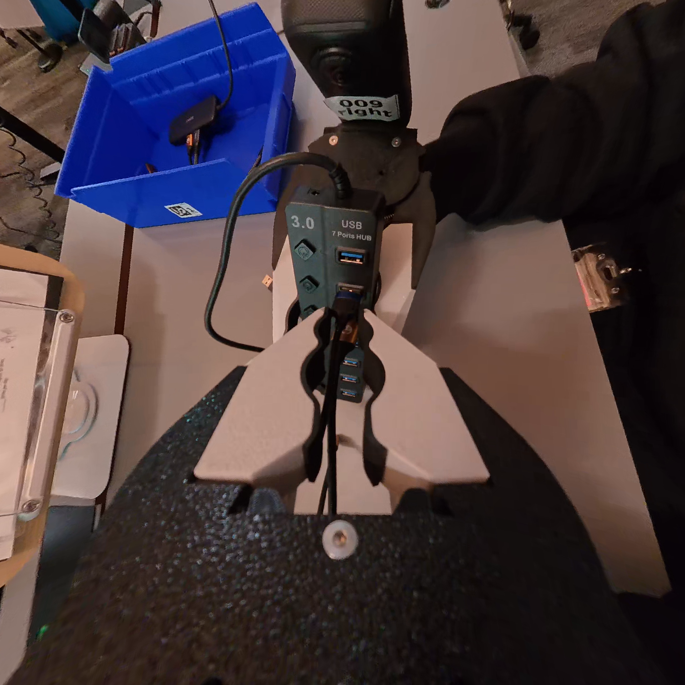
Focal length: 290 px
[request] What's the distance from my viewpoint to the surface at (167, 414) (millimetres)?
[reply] 382 millimetres
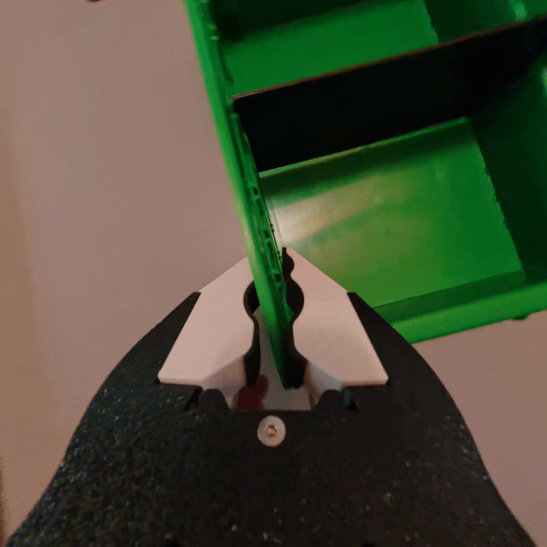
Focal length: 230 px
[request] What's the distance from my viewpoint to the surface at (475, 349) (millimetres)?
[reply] 181 millimetres
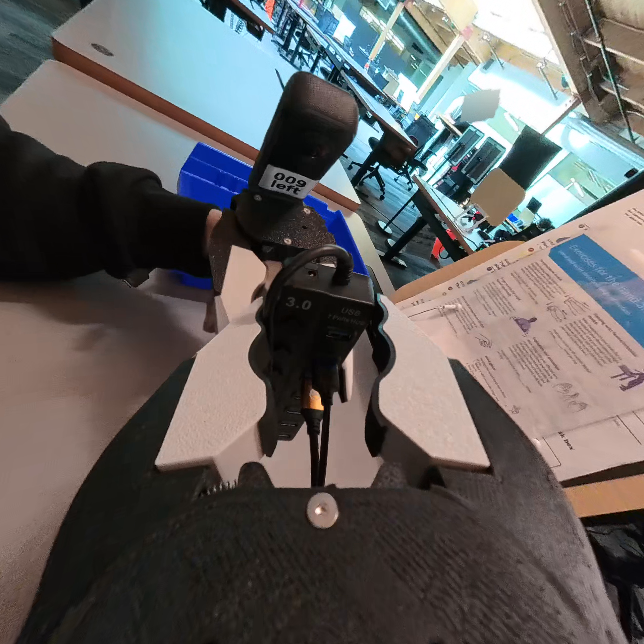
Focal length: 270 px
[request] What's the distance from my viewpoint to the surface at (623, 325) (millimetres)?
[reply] 312 millimetres
